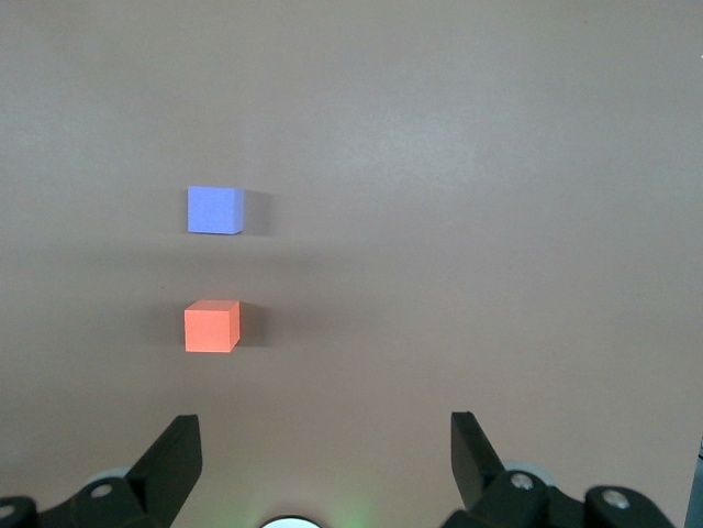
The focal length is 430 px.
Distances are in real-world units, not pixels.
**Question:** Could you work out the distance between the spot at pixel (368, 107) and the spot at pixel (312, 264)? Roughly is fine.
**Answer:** 239 mm

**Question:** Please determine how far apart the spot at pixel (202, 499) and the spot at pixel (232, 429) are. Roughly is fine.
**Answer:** 139 mm

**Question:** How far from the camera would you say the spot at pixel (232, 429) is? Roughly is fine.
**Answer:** 677 mm

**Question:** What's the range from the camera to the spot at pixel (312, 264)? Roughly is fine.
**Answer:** 634 mm

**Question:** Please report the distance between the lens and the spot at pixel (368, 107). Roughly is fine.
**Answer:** 597 mm

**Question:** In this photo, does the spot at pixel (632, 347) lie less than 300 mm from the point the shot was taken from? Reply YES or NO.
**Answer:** NO

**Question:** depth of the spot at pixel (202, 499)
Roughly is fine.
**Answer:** 698 mm

